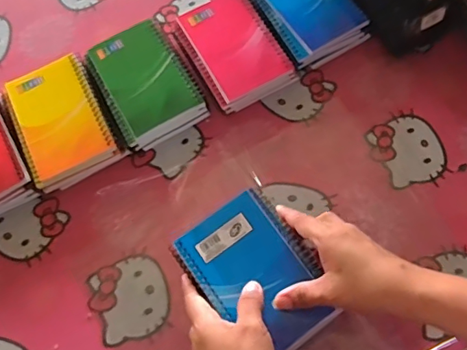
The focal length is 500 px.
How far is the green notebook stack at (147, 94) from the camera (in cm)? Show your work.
Edges: (117, 34), (169, 138)
Actual size ~ 12.9 cm
Size in the image = sqrt((169 - 117)**2 + (138 - 34)**2) = 116 px
Depth = focal length * actual size / size in the image = 500 * 12.9 / 116 = 55.6 cm
